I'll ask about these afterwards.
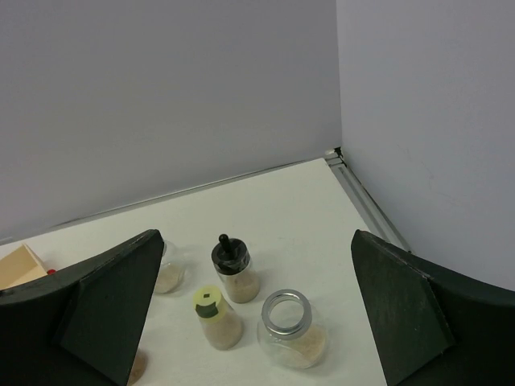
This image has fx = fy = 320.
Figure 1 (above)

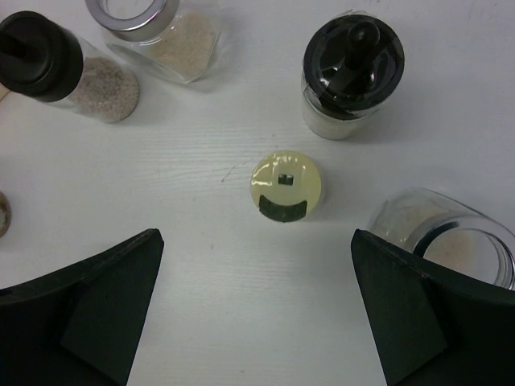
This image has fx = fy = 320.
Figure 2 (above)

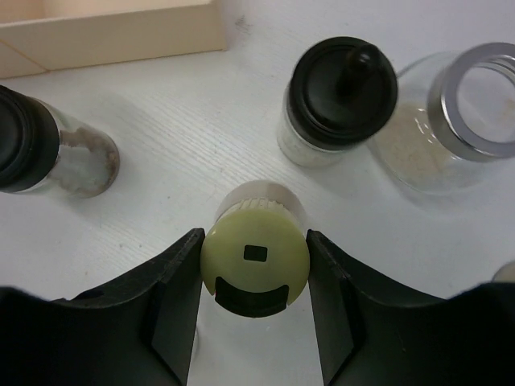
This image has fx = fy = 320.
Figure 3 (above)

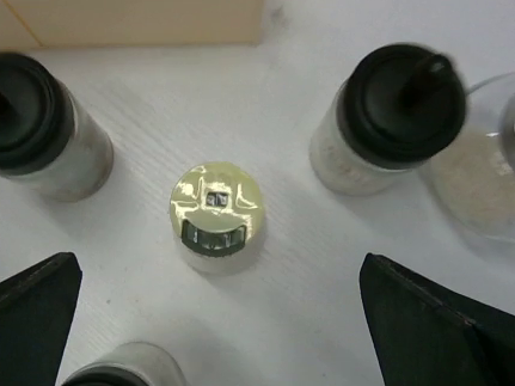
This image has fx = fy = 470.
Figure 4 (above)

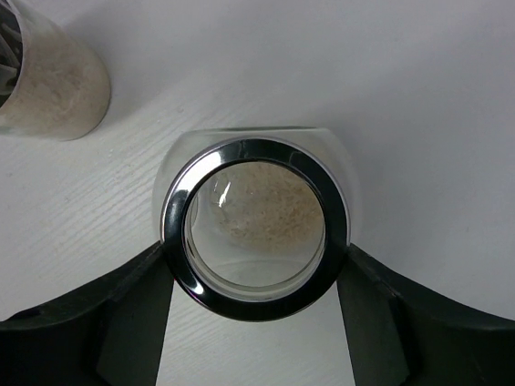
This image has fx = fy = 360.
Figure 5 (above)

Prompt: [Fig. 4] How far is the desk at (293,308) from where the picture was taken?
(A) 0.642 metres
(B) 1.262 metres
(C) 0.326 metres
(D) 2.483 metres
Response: (C) 0.326 metres

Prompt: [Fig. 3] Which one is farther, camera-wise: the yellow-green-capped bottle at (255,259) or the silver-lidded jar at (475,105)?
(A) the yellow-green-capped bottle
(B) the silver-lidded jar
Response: (B) the silver-lidded jar

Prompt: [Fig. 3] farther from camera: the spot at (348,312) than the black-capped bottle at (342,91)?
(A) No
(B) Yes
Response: (A) No

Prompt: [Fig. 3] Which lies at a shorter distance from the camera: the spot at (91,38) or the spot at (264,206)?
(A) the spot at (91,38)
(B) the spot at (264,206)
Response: (B) the spot at (264,206)

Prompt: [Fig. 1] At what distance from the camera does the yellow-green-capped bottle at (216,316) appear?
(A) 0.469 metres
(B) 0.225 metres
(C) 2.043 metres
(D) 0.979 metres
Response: (A) 0.469 metres

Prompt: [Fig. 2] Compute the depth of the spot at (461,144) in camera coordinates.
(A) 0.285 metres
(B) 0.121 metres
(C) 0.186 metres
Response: (A) 0.285 metres

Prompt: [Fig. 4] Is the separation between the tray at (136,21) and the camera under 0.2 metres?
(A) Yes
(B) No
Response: (B) No

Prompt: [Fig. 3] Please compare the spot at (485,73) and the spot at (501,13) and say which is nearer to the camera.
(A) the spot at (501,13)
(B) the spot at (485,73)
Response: (B) the spot at (485,73)

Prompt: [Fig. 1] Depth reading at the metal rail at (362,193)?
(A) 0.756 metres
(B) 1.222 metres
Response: (A) 0.756 metres

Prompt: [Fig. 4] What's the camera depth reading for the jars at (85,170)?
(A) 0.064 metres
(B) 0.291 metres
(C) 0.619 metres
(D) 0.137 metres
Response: (B) 0.291 metres

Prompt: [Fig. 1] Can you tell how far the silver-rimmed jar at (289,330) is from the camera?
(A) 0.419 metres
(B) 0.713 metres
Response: (A) 0.419 metres

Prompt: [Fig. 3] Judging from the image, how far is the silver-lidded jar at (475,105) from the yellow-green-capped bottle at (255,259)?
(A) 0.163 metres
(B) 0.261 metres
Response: (A) 0.163 metres

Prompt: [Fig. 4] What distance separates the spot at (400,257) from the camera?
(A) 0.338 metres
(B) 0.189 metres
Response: (A) 0.338 metres

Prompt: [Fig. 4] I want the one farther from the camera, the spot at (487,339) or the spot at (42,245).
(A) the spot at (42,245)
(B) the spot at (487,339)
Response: (A) the spot at (42,245)

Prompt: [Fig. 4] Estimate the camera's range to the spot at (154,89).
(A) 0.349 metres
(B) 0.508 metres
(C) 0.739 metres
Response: (A) 0.349 metres

